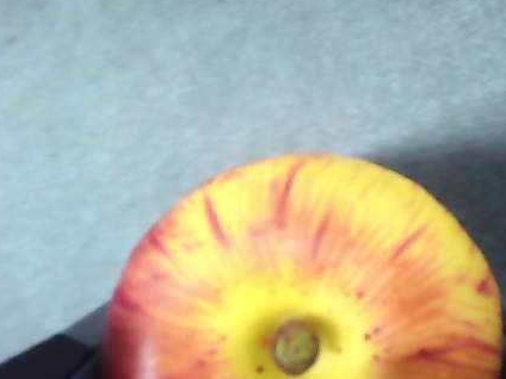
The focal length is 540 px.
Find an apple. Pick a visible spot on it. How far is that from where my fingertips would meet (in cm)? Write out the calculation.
Where the fingertips would meet: at (302, 284), depth ≈ 13.4 cm
Apple: at (308, 290), depth ≈ 7.7 cm
Forward = object depth − fingertip depth = 7.7 − 13.4 = -5.7 cm
Right of the fingertips ≈ 0.1 cm
Down from the fingertips ≈ -1.0 cm
Straight-line distance = √(forward² + right² + down²) = √((-5.7)² + 0.1² + (-1.0)²) = 5.8 cm
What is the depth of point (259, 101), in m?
0.142
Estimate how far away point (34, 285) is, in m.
0.143
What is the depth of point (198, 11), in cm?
14.5
